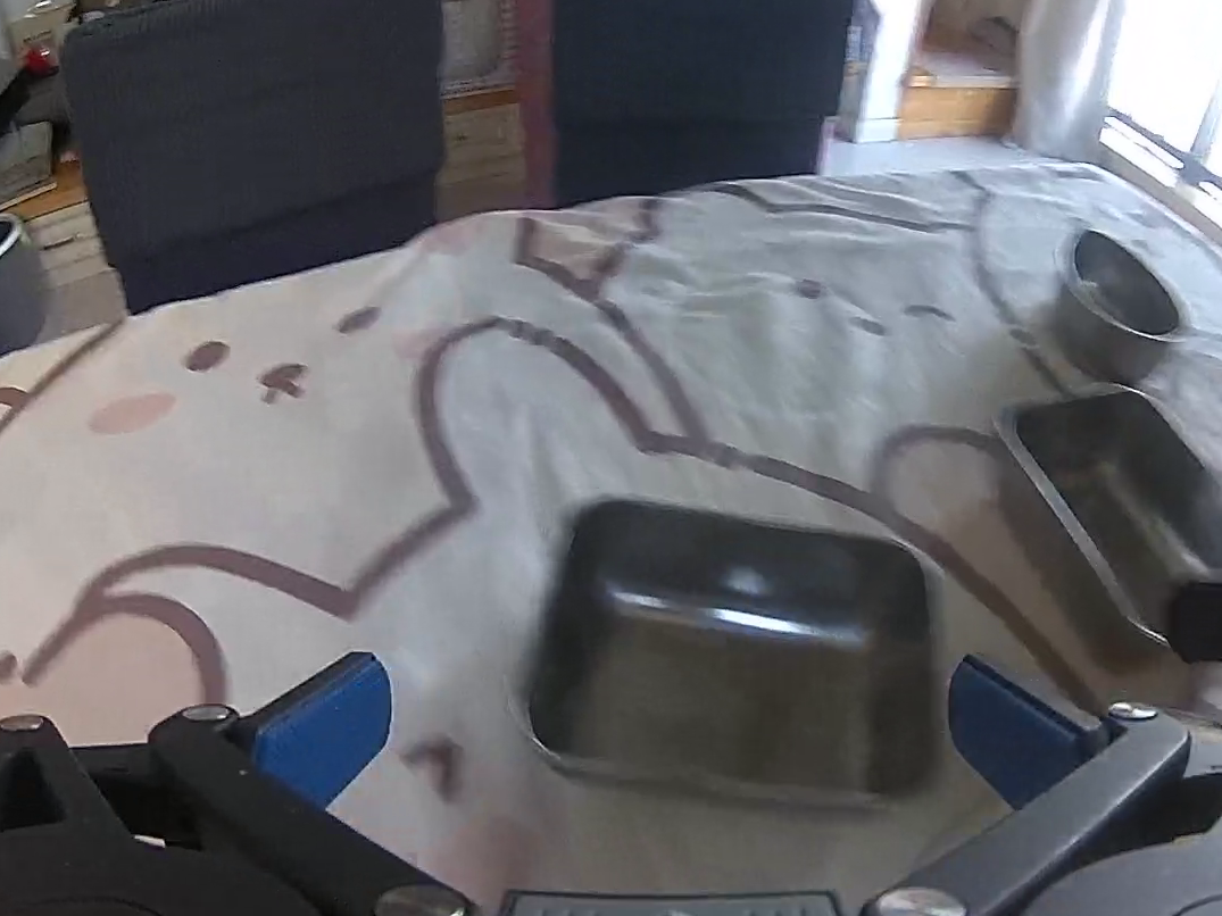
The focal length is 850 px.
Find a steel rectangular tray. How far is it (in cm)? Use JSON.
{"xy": [730, 635], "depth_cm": 32.3}
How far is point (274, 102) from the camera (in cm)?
70.8
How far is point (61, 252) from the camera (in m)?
1.568
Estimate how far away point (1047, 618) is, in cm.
33.9
